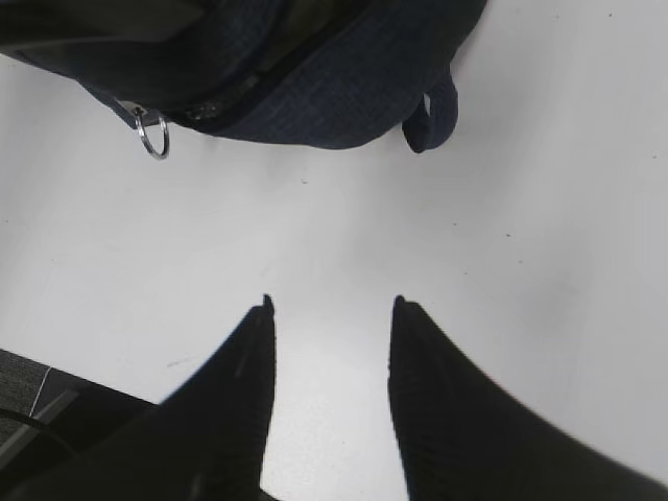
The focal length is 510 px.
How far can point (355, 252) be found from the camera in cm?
28.8

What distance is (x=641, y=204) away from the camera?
281 millimetres

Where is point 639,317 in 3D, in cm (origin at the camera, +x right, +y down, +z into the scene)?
(16.1, 4.6, 27.4)

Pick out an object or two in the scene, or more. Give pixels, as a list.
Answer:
- zipper ring (153, 137)

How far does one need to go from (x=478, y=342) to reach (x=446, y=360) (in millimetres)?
199

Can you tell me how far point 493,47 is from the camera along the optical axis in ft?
0.98

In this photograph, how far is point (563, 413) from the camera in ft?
0.89

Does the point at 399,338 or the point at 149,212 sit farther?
the point at 149,212

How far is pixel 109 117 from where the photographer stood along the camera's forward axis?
306 millimetres

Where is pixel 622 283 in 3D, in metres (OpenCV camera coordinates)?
(0.153, 0.028, 0.277)

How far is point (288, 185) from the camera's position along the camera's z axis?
0.29m

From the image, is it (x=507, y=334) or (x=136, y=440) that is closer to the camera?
(x=136, y=440)

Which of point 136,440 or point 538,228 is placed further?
point 538,228

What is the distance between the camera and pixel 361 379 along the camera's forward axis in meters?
0.28

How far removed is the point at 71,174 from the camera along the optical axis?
30.3 centimetres

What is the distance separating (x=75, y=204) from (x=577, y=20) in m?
0.31

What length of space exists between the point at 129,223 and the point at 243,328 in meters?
0.22

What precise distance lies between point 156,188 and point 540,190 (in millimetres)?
219
